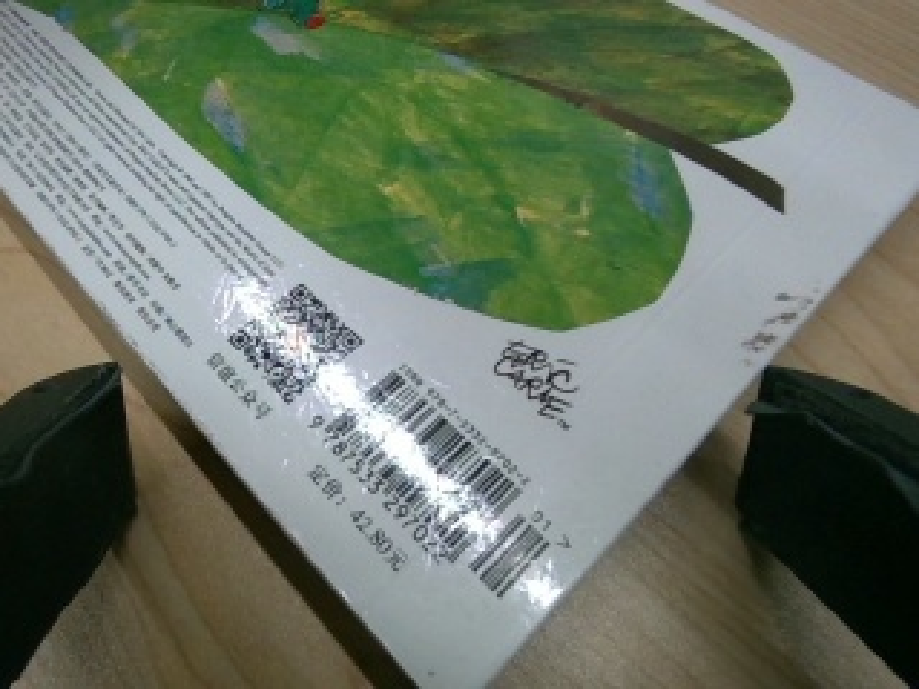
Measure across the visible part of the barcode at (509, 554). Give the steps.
True size ≈ 1.0 cm
Endpoints: (483, 581), (536, 528)
Size in pixels = √((536 - 483)² + (581 - 528)²) = 75 px
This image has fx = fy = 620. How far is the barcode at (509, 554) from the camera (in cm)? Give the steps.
Depth = focal length · true size / size in pixels = 620 · 1.0 / 75 = 8.3 cm
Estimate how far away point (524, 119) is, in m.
0.123
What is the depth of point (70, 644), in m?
0.089
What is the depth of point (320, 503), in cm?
8.8
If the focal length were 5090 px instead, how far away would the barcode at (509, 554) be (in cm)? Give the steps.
Depth = focal length · true size / size in pixels = 5090 · 1.0 / 75 = 67.9 cm
